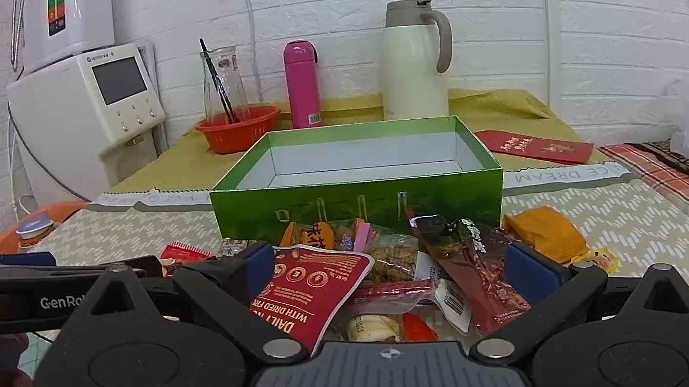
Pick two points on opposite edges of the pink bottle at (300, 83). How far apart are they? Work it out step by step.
Real span ≈ 6.3 cm
Edges: (286, 85), (317, 82)
Span in pixels = sqrt((317 - 286)^2 + (85 - 82)^2) = 31 px
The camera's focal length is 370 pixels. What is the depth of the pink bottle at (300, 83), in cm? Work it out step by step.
Depth = focal length * real span / span in pixels = 370 * 6.3 / 31 = 75.2 cm
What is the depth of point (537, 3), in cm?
72.4
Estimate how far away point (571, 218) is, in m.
0.348
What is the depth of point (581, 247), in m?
0.293
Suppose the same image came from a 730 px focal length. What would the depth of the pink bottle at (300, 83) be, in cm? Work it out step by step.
Depth = focal length * real span / span in pixels = 730 * 6.3 / 31 = 148.4 cm
